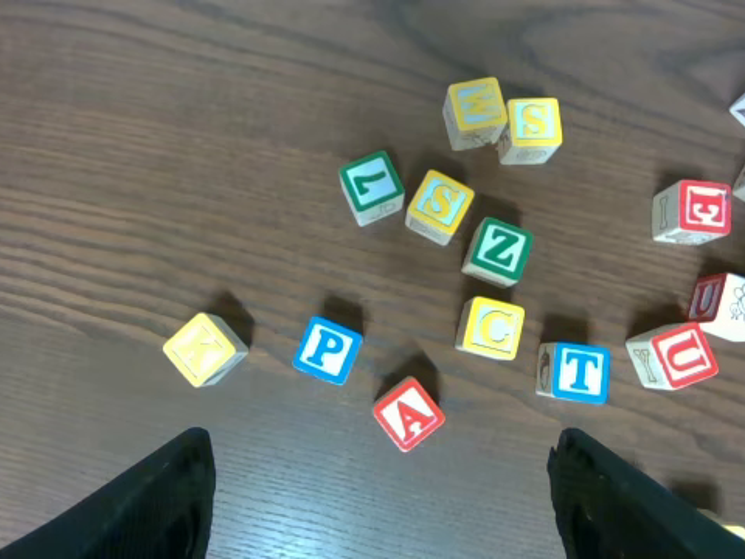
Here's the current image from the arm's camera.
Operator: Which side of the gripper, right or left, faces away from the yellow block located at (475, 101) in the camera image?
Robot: Left
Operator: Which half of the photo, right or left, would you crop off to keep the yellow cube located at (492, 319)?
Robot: Left
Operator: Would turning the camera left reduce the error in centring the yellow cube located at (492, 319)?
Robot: No
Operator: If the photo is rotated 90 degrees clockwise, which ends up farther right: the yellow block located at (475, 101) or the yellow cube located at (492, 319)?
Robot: The yellow block
